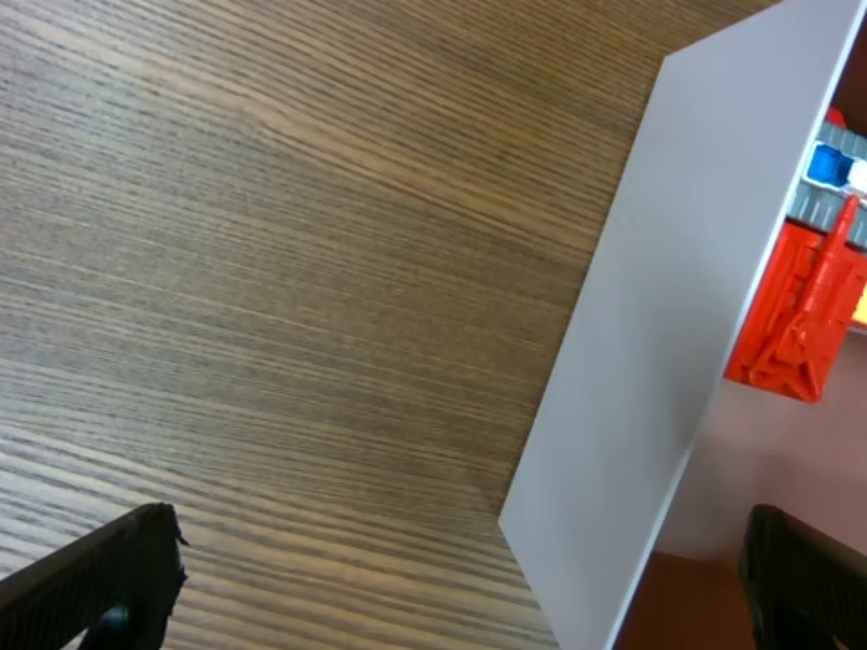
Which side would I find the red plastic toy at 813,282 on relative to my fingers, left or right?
Right
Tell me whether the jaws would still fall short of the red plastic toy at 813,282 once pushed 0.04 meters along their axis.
Yes
